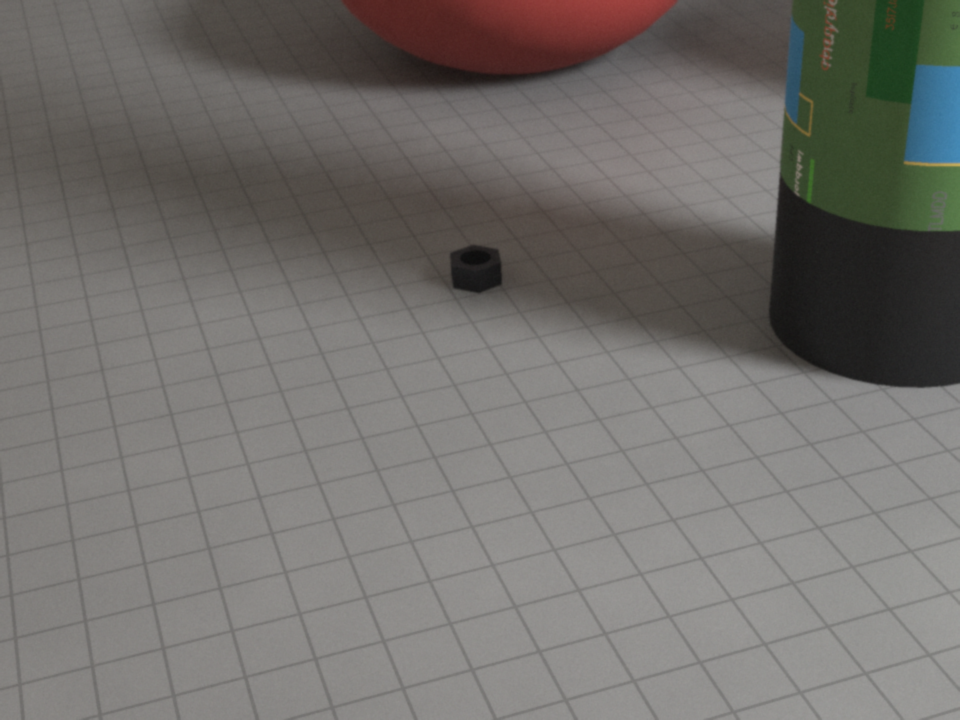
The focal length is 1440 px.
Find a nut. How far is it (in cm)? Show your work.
Location: (476, 268)
Edge pixels: (451, 269), (501, 269)
Size in the image = 501 - 451 = 50 px
Physical size: about 1.3 cm
Depth = focal length * physical size / size in the image = 1440 * 1.3 / 50 = 37.4 cm
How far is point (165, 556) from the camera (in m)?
0.289
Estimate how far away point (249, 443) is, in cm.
32.1
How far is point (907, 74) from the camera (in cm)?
29.2
